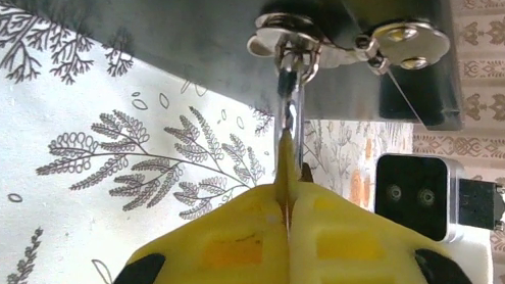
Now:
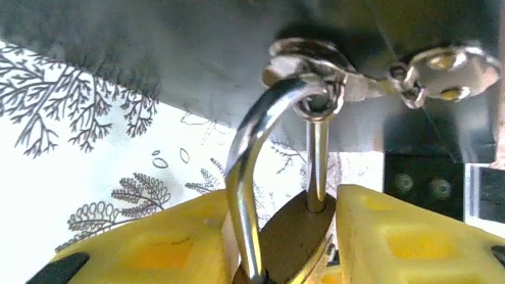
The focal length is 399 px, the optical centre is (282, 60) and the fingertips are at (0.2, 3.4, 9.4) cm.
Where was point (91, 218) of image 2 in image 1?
[71, 146]
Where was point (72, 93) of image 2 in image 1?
[55, 27]
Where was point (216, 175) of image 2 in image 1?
[196, 124]
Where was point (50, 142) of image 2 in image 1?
[32, 69]
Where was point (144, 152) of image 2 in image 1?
[124, 92]
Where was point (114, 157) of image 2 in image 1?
[95, 93]
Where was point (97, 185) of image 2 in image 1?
[77, 116]
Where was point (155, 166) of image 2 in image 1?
[135, 106]
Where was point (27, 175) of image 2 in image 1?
[10, 98]
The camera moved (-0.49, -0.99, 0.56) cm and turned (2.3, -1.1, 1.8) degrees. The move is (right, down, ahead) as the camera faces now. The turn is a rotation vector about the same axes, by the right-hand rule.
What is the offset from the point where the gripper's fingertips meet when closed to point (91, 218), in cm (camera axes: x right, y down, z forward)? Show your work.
Match in image 1: (71, 146)
Lens distortion: small
Corrected for the turn = (71, 146) rotated by (-2.3, 1.1, -1.8) degrees = (82, 168)
Shift in y = 168 - 218 = -50 px
Pixels from centre = 168 - 60 = 108 px
Depth = (focal length × move down - pixels from centre × move ahead) / shift = (399 × (-0.99) - 108 × 0.56) / (-50) = (-395.01 - 60.48) / (-50) = -455.49 / (-50) = 9.1 cm
Right of the camera = (x - centre x) × depth / focal length = (91 - 282) × 9.1 / 399 = -4.4 cm
Down from the camera = (y - centre y) × depth / focal length = (218 - 60) × 9.1 / 399 = 3.6 cm
Offset = (right, down, depth) - fingertips = (-4.4, 3.6, 9.1) - (0.2, 3.4, 9.4) = (-4.6, 0.2, -0.3) cm
Would closing now pinch that exact spot? maybe
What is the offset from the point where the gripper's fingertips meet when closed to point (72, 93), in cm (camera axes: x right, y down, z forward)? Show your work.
Match in image 1: (55, 27)
Lens distortion: small
Corrected for the turn = (55, 27) rotated by (-2.3, 1.1, -1.8) degrees = (65, 50)
Shift in y = 50 - 93 = -43 px
Pixels from centre = 50 - 60 = -10 px
Depth = (focal length × move down - pixels from centre × move ahead) / shift = (399 × (-0.99) - (-10) × 0.56) / (-43) = (-395.01 - (-5.6)) / (-43) = -389.41 / (-43) = 9.1 cm
Right of the camera = (x - centre x) × depth / focal length = (72 - 282) × 9.1 / 399 = -4.8 cm
Down from the camera = (y - centre y) × depth / focal length = (93 - 60) × 9.1 / 399 = 0.8 cm
Offset = (right, down, depth) - fingertips = (-4.8, 0.8, 9.1) - (0.2, 3.4, 9.4) = (-5.0, -2.6, -0.3) cm
Would closing now pinch that exact spot? no
